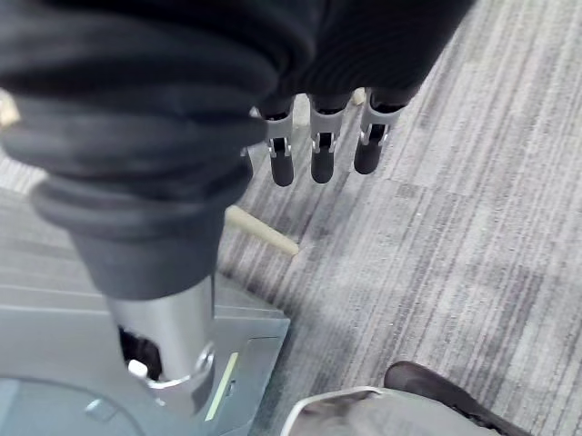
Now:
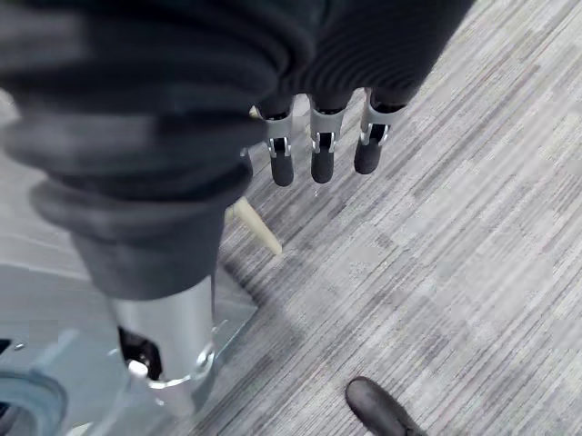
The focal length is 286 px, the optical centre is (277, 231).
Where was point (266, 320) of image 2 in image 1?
[306, 331]
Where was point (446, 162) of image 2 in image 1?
[446, 76]
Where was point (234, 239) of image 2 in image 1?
[248, 256]
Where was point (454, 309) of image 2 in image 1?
[532, 235]
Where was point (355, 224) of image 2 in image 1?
[367, 188]
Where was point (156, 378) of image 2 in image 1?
on the gripper
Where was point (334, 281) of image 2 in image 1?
[366, 259]
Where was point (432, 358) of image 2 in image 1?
[530, 309]
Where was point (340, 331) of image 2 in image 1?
[395, 314]
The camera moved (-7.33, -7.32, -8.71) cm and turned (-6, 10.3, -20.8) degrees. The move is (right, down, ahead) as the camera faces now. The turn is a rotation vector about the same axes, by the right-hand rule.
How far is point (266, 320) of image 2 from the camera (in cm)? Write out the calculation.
In image 1: (306, 331)
Lens distortion: small
Without the rotation = (306, 331) rotated by (6, -10.3, 20.8) degrees = (224, 294)
Parallax in x = 224 - 266 = -42 px
Pixels from centre = 224 - 277 = -53 px
Depth = (focal length * move right - pixels from centre * move ahead) / parallax = (286 * (-7.33) - (-53) * (-8.71)) / (-42) = (-2096.38 - 461.63) / (-42) = -2558.01 / (-42) = 60.9 cm
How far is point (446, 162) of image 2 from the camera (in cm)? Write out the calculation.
In image 1: (446, 76)
Lens distortion: small
Without the rotation = (446, 76) rotated by (6, -10.3, 20.8) degrees = (435, 113)
Parallax in y = 113 - 162 = -49 px
Pixels from centre = 113 - 231 = -118 px
Depth = (focal length * move down - pixels from centre * move ahead) / parallax = (286 * (-7.32) - (-118) * (-8.71)) / (-49) = (-2093.52 - 1027.78) / (-49) = -3121.3 / (-49) = 63.7 cm
